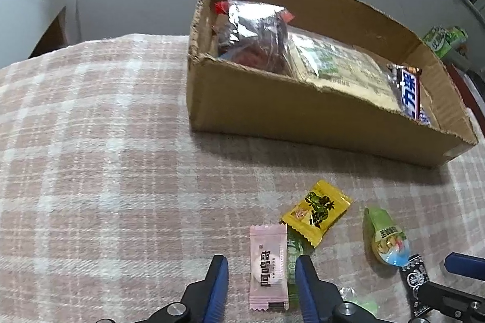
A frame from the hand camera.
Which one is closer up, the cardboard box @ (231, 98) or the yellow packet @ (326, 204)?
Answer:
the cardboard box
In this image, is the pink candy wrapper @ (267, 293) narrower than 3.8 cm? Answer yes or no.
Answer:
yes
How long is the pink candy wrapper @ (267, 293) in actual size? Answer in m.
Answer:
0.048 m
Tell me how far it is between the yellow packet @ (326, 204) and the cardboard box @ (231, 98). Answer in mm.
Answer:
86 mm
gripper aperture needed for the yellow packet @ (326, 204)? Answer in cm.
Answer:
2.4 cm
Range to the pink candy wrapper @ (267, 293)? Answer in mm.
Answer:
130 mm
